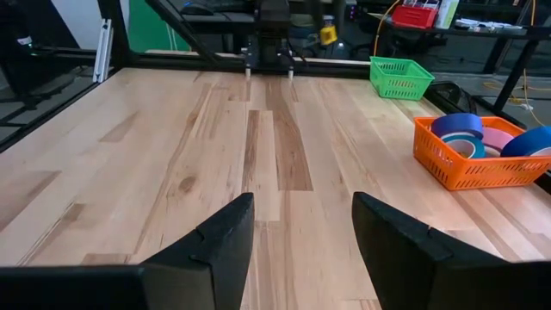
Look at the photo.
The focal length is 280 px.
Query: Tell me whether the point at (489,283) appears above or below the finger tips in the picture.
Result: below
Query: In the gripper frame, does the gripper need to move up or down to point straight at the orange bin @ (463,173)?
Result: down
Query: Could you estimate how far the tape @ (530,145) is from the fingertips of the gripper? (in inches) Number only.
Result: 14.4
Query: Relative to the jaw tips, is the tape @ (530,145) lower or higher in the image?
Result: higher
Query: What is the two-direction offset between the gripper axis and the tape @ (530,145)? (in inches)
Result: right: 11.4, then down: 1.9
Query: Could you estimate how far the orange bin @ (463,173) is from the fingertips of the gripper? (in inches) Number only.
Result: 12.2
